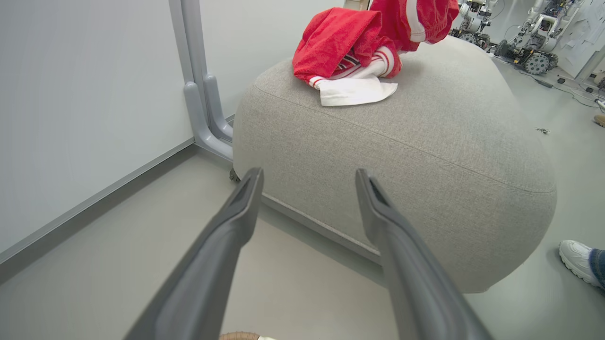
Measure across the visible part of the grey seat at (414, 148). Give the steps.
Actual span ≈ 50.8 cm
Opposite edges: (263, 73), (552, 217)
Span in the image = sqrt((552 - 263)^2 + (217 - 73)^2) = 323 px
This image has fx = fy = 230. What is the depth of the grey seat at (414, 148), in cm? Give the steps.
Depth = focal length * actual span / span in the image = 230 * 50.8 / 323 = 36.2 cm
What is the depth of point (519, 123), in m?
0.380
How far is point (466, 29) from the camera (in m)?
2.604
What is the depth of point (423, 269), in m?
0.062
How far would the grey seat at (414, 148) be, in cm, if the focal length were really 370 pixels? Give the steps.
Depth = focal length * actual span / span in the image = 370 * 50.8 / 323 = 58.2 cm
